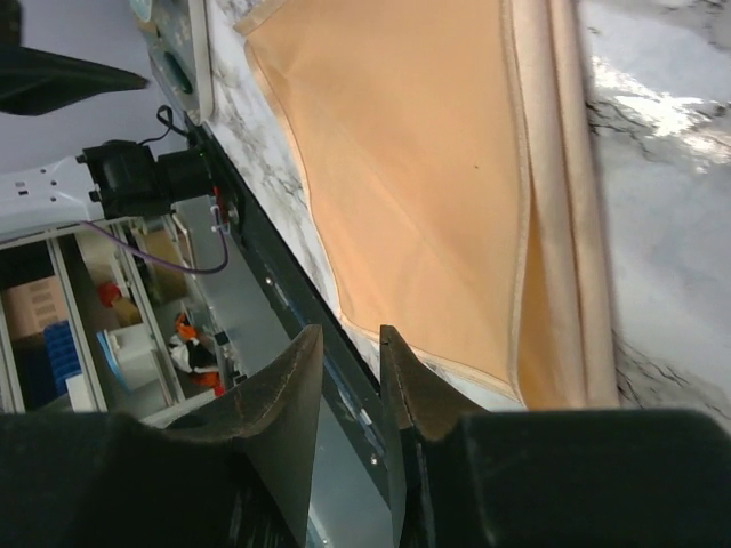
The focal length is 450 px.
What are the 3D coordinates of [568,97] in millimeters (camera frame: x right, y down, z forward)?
(69, -62, 154)

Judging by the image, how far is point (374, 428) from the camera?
42.2 cm

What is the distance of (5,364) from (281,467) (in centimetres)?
257.7

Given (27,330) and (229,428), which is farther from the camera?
(27,330)

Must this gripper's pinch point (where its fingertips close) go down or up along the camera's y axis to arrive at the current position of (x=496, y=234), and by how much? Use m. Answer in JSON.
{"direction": "up", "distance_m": 0.039}

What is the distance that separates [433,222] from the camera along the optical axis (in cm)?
24.3

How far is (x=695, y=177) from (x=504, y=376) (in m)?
0.13

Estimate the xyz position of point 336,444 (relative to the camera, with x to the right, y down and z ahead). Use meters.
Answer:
(-0.039, 0.201, 0.534)

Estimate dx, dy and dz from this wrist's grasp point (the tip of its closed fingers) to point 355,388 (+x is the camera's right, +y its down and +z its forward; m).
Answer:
(-0.006, 0.088, 0.281)

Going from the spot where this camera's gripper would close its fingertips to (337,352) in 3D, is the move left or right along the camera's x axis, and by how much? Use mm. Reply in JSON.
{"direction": "left", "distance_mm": 24}

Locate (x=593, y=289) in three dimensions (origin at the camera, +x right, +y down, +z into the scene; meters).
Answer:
(0.086, 0.005, 0.170)

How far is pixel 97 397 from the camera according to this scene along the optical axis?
6.659 feet

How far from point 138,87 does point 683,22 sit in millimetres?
232

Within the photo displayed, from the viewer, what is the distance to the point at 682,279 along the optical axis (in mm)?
144

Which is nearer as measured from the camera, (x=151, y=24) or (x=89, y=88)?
(x=89, y=88)

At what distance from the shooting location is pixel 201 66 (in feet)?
1.56

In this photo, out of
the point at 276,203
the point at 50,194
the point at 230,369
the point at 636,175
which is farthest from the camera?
the point at 230,369

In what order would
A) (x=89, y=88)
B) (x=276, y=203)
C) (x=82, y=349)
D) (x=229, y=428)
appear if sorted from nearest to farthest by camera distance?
(x=229, y=428) < (x=89, y=88) < (x=276, y=203) < (x=82, y=349)

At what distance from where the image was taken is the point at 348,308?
1.200 ft

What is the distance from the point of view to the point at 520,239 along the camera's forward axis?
0.624 feet

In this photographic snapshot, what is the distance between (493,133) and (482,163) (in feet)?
0.05

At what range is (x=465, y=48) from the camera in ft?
0.61

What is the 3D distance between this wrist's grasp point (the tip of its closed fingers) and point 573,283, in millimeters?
95

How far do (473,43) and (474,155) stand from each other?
4.6cm

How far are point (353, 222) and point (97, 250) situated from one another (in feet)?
8.74

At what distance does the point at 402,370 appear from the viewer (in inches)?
3.99

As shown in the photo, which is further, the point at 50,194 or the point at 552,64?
the point at 50,194
